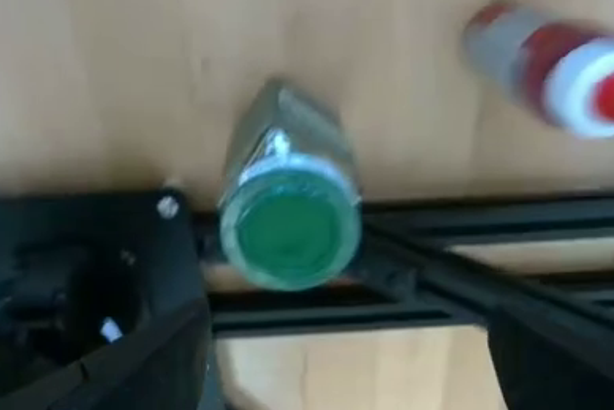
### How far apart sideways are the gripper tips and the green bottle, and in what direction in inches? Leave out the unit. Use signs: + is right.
-0.5

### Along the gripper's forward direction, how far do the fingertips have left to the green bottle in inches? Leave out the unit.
2.4

